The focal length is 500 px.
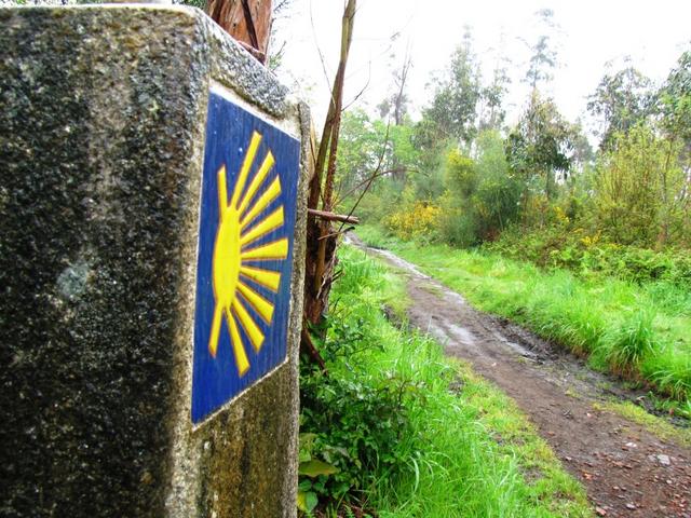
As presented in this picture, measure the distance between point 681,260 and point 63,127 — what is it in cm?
883

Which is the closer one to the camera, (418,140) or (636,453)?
(636,453)

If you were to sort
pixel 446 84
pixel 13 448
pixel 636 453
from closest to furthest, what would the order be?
pixel 13 448, pixel 636 453, pixel 446 84

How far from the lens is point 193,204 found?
32.8 inches

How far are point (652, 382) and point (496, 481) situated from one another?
3.00m

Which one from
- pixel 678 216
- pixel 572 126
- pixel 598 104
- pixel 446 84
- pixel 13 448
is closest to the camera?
pixel 13 448

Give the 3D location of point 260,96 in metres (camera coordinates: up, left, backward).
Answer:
(0.37, 0.19, -1.13)

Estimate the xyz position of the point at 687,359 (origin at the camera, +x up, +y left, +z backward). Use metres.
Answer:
(-0.93, -3.16, -4.62)

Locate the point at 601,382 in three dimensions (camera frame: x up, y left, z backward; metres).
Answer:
(-1.24, -2.57, -5.00)

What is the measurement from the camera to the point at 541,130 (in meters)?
12.5

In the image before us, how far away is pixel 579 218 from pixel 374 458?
11151mm

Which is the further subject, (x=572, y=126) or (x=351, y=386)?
(x=572, y=126)

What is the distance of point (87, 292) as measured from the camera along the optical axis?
30.2 inches

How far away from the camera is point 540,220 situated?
42.2 feet

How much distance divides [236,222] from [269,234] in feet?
0.60

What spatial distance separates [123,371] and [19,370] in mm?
146

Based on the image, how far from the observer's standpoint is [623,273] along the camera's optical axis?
314 inches

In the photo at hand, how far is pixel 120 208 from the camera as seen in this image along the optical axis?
2.55ft

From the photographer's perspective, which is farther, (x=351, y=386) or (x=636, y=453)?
(x=636, y=453)

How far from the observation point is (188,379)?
33.3 inches

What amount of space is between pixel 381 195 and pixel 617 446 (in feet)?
72.6

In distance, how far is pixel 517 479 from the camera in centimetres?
285

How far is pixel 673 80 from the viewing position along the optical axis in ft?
34.4
